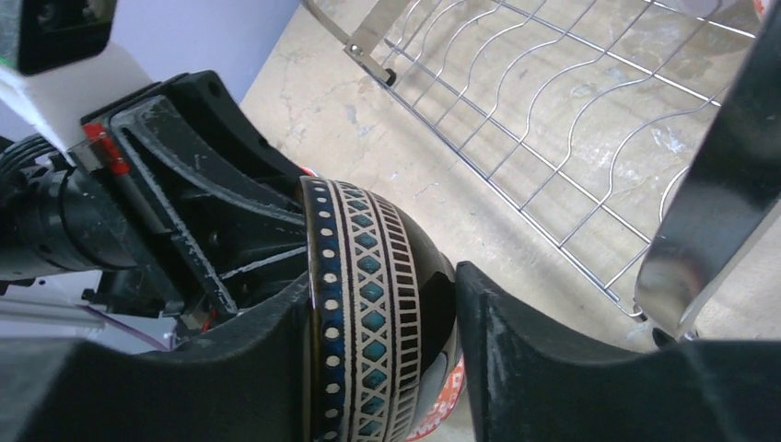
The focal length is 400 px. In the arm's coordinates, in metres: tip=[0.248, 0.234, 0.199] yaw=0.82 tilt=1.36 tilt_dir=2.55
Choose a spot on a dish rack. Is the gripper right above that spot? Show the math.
Dish rack: pixel (567, 89)
Going straight down, the gripper lands at: (551, 331)
Error right in the image ≈ 0.045 m
Error up in the image ≈ 0.194 m
Image right, in the arm's axes = (cos(yaw), sin(yaw)) = (cos(0.82), sin(0.82)) = (0.682, 0.731)
Image up, in the arm's axes = (-sin(yaw), cos(yaw)) = (-0.731, 0.682)
Move = error right × image right + error up × image up = 0.045 × (0.682, 0.731) + 0.194 × (-0.731, 0.682) = (-0.111, 0.165) m
New position = tip + move = (0.248, 0.234) + (-0.111, 0.165) = (0.137, 0.399) m
Length of the move = √((-0.111)² + 0.165²) = 0.199 m
Lined up (within 0.02 m)? 0.199 ≥ 0.02, so no
